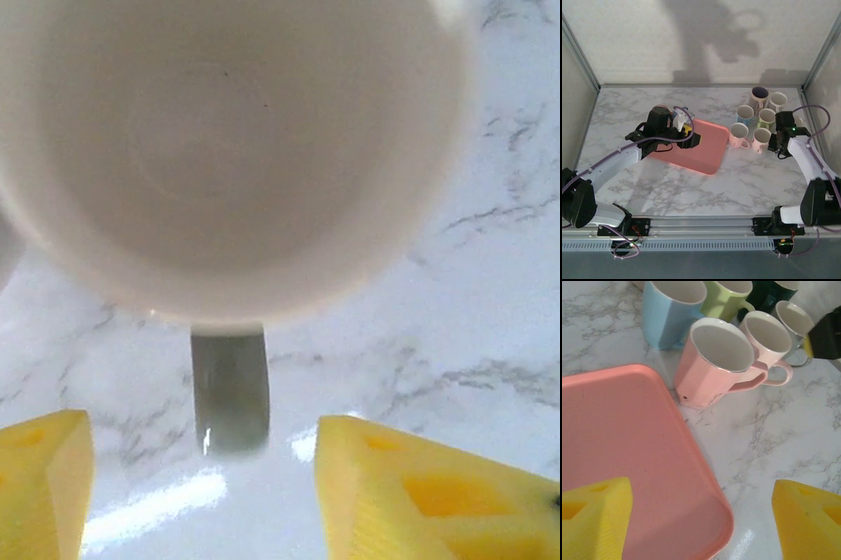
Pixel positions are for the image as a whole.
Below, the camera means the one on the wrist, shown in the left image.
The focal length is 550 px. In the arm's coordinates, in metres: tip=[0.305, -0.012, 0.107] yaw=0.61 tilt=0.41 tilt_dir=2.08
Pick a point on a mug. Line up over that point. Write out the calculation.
Mug: pixel (216, 97)
Going straight down, the gripper lands at: (194, 326)
Offset right in the image ~ 0.007 m
Offset up in the image ~ 0.076 m
Image right, in the arm's axes = (cos(yaw), sin(yaw)) = (cos(0.61), sin(0.61)) = (0.820, 0.573)
Image up, in the arm's axes = (-sin(yaw), cos(yaw)) = (-0.573, 0.820)
Move = offset right * image right + offset up * image up = 0.007 * (0.820, 0.573) + 0.076 * (-0.573, 0.820) = (-0.038, 0.066) m
Target = tip + move = (0.305, -0.012) + (-0.038, 0.066) = (0.267, 0.054) m
Distance to move = sqrt((-0.038)**2 + 0.066**2) = 0.076 m
Lined up to begin with (within 0.02 m)? 0.076 >= 0.02, so no
